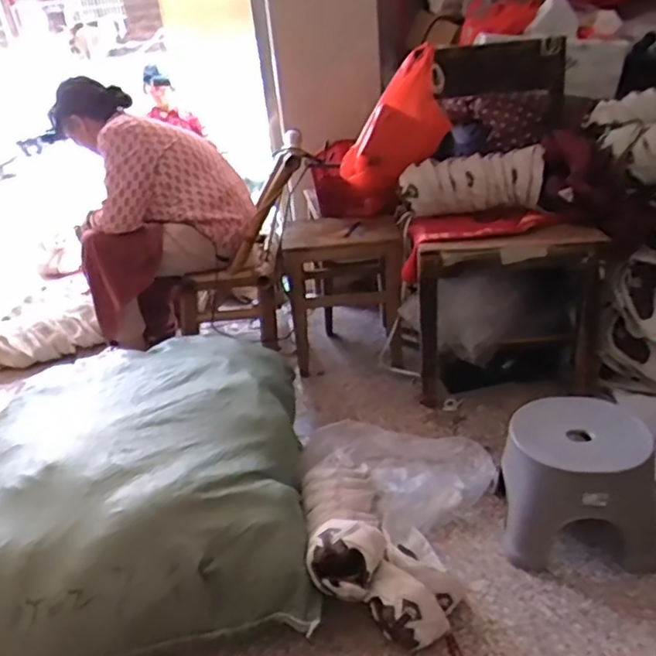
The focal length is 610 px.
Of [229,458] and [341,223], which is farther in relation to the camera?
[341,223]

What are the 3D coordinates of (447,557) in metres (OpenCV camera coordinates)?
(0.232, 0.445, 1.192)

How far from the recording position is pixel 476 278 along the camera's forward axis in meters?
1.49

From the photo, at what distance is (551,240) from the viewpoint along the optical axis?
1.41m

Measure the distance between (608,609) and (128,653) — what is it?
0.81 meters

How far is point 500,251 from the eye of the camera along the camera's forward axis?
5.026 ft

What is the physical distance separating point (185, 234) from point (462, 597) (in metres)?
1.24

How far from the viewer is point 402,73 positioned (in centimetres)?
187.6

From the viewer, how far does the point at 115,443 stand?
1123 millimetres

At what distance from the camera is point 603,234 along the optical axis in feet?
4.88

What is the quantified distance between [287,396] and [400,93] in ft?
3.15

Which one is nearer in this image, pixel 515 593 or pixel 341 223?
pixel 515 593

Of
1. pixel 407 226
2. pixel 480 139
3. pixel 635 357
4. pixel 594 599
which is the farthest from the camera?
pixel 480 139

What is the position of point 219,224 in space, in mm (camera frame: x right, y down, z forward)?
(-328, -311, 1853)

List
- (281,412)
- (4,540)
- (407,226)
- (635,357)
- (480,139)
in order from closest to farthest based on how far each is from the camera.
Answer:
1. (4,540)
2. (281,412)
3. (635,357)
4. (407,226)
5. (480,139)

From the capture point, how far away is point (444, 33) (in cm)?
225.0

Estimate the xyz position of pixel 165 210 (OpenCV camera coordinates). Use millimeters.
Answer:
(-488, -351, 1842)

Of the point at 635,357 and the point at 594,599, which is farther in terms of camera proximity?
the point at 635,357

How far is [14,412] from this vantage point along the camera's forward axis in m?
1.31

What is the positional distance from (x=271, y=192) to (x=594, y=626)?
148.1cm

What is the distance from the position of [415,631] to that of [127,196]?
134.6 centimetres

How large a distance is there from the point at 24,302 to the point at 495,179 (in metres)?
1.72

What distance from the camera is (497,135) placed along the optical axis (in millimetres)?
1943
